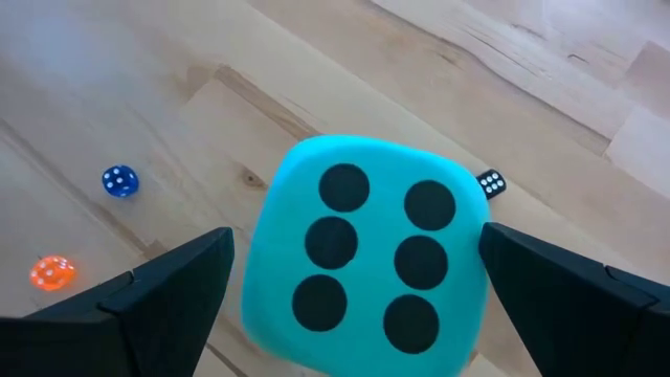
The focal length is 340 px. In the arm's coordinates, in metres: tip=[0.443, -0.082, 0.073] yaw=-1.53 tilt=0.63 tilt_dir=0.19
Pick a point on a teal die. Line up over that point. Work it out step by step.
Teal die: at (365, 266)
Where the gripper would land: (366, 245)
Gap right in the picture ~ 0.000 m
Gap up in the picture ~ -0.007 m
Picture right, in the arm's axes = (cos(yaw), sin(yaw)) = (cos(-1.53), sin(-1.53)) = (0.041, -0.999)
Picture up, in the arm's axes = (-sin(yaw), cos(yaw)) = (0.999, 0.041)
Move = gap right * picture right + gap up * picture up = 0.000 * (0.041, -0.999) + (-0.007) * (0.999, 0.041) = (-0.007, 0.000) m
Target = tip + move = (0.443, -0.082) + (-0.007, 0.000) = (0.436, -0.082) m
Distance to move = sqrt((-0.007)**2 + 0.000**2) = 0.007 m
Lined up to begin with (within 0.02 m)? 0.007 < 0.02, so yes
